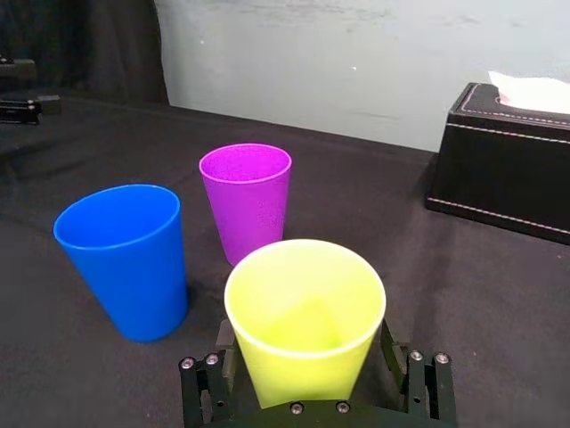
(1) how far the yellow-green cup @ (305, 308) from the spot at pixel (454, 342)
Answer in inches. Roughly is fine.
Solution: ~4 inches
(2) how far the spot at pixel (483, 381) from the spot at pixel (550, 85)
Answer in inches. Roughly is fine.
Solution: ~10 inches
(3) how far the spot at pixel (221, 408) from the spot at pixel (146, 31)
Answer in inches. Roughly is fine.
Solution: ~34 inches
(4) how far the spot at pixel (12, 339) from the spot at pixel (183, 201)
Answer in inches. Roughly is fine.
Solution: ~7 inches
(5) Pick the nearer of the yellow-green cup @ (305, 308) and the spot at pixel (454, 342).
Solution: The yellow-green cup @ (305, 308)
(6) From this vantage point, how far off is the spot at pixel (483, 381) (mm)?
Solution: ~192 millimeters
